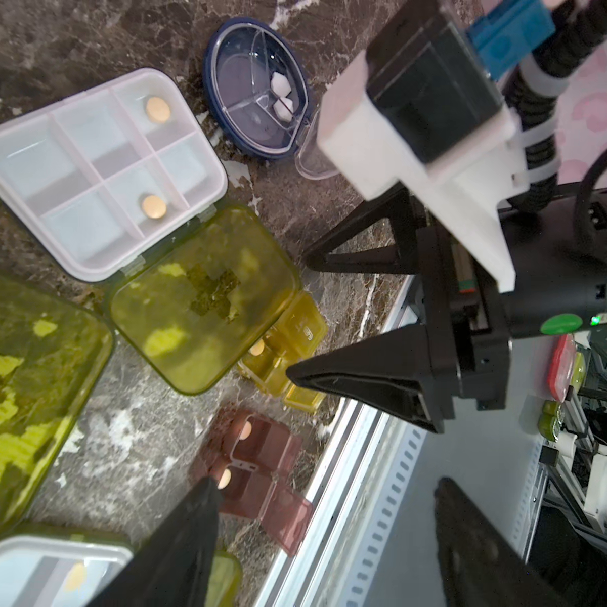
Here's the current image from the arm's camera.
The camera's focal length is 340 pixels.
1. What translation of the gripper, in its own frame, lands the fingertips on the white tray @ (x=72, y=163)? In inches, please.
left by 4.4, then up by 2.8, then forward by 3.8
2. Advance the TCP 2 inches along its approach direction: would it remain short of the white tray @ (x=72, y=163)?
Yes.
